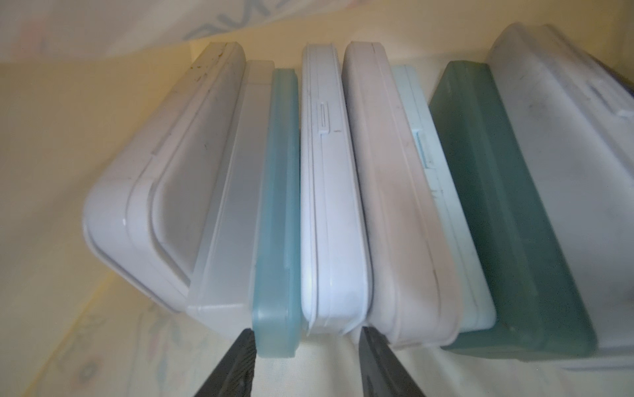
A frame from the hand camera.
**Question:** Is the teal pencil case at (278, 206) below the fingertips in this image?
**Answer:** No.

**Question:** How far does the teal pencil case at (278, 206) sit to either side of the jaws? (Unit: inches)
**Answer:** 0.6 in to the left.

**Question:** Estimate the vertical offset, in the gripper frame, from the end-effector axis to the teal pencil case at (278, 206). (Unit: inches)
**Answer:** 1.6 in up.

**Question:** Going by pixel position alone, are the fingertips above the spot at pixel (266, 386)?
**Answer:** Yes.

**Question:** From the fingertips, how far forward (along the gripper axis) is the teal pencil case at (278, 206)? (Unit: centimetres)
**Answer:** 3.4 cm.

